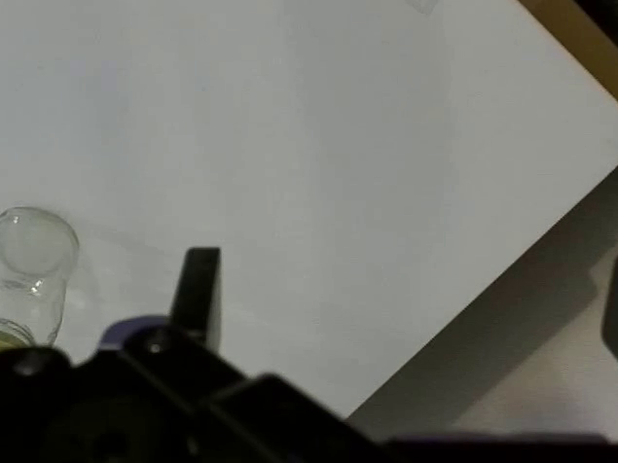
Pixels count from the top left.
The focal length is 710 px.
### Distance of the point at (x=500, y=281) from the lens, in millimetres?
Somewhere near 1044mm.

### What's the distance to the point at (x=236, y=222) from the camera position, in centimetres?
69.2cm from the camera.

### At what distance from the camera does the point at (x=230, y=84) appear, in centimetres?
It's roughly 62.2cm from the lens.

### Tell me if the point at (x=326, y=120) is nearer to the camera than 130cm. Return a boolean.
True

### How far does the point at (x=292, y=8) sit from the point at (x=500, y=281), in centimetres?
Roughly 59.3cm in a straight line.

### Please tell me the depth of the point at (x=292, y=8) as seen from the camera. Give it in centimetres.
I'd estimate 59.8cm.

